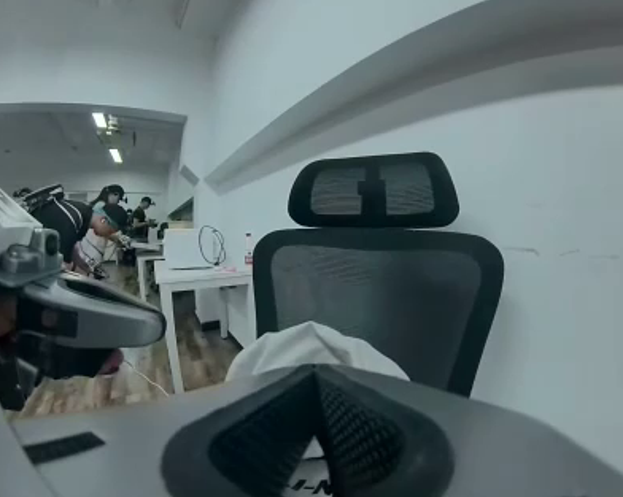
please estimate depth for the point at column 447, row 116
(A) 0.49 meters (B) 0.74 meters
(A) 0.49 meters
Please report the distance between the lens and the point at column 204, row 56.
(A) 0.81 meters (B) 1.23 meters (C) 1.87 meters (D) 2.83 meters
(C) 1.87 meters
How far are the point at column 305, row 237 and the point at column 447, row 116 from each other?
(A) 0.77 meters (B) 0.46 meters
(B) 0.46 meters
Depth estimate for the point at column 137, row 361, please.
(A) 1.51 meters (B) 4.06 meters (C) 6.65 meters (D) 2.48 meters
(A) 1.51 meters
